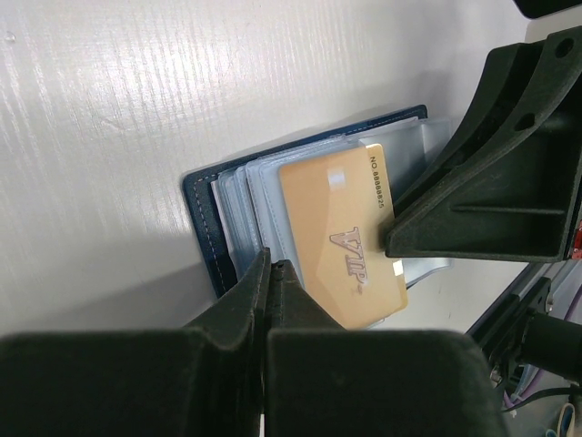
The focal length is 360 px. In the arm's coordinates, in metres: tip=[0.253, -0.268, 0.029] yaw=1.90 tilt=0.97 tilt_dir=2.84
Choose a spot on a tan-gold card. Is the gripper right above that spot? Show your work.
Tan-gold card: at (338, 199)
Going straight down, the gripper lands at: (254, 259)
Error right in the picture: about 0.032 m
Error up in the picture: about 0.027 m
Picture right, in the arm's axes = (cos(yaw), sin(yaw)) = (cos(1.90), sin(1.90)) = (-0.323, 0.946)
Picture up, in the arm's axes = (-sin(yaw), cos(yaw)) = (-0.946, -0.323)
Move = error right * picture right + error up * picture up = 0.032 * (-0.323, 0.946) + 0.027 * (-0.946, -0.323) = (-0.036, 0.022) m
Goal = tip + move = (0.253, -0.268) + (-0.036, 0.022) = (0.217, -0.246) m
Distance to move = sqrt((-0.036)^2 + 0.022^2) = 0.042 m
Lined up (within 0.02 m)? 0.042 >= 0.02, so no
